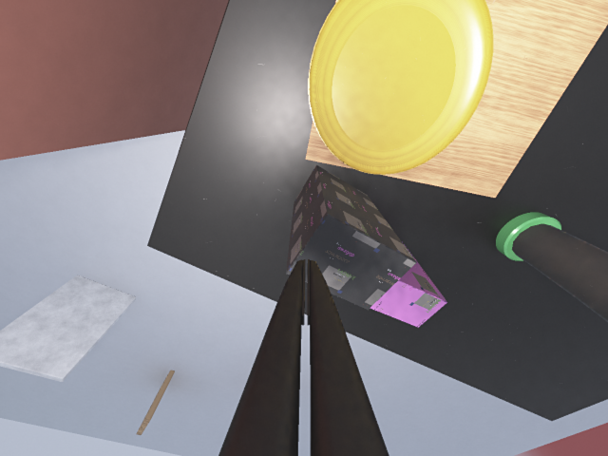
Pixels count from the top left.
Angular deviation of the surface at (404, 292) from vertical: 90°
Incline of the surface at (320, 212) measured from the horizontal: 90°
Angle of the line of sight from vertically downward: 28°
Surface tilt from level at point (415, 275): 90°
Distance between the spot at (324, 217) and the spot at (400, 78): 24 centimeters
